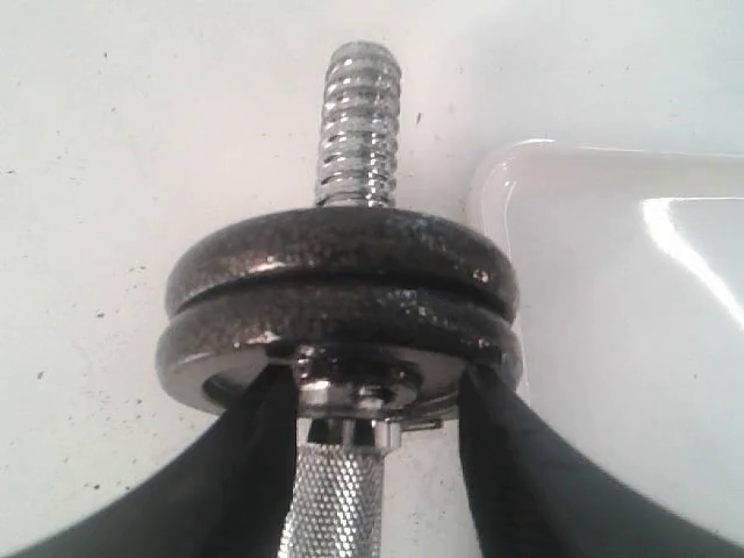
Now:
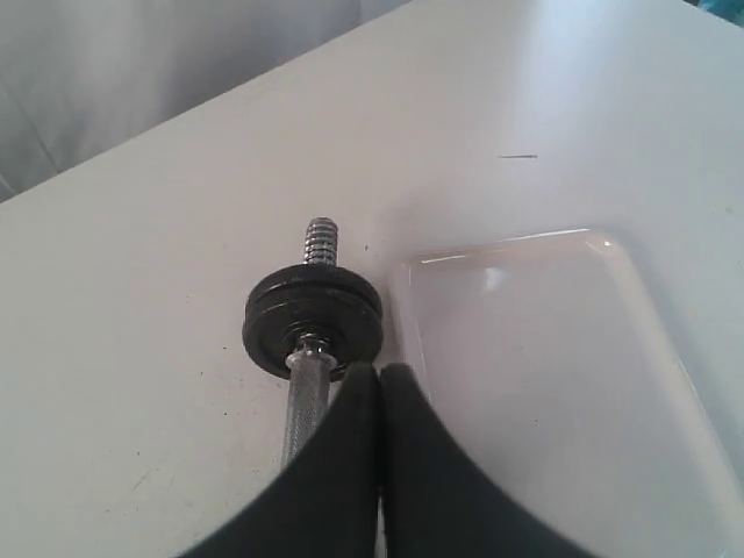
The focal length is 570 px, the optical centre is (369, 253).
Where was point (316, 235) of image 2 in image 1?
[355, 91]
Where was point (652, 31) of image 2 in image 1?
out of view
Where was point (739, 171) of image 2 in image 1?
out of view
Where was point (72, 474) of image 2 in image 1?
out of view
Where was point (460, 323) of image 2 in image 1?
[602, 318]
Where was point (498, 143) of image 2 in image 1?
out of view
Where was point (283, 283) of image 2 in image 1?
[310, 268]
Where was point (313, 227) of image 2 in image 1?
[346, 66]
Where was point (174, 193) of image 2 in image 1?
out of view
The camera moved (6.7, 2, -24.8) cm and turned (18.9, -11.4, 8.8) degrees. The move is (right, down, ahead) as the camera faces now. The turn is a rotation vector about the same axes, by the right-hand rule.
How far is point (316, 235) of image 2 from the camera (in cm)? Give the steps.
Same point in image 1: (355, 91)
Lens distortion: small
Corrected for the turn = (355, 91) rotated by (-18.9, 11.4, -8.8) degrees = (459, 278)
Shift in x = 459 − 316 = 143 px
Pixels from centre = 459 − 369 = 90 px
Depth = (focal length × move right − pixels from centre × move ahead) / shift = (570 × 6.7 − 90 × (-24.8)) / 143 = (3819 − (-2232)) / 143 = 6051 / 143 = 42.3 cm
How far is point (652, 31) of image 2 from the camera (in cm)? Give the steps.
Same point in image 1: out of view, so can't triangulate
Depth ≈ 66.8 cm
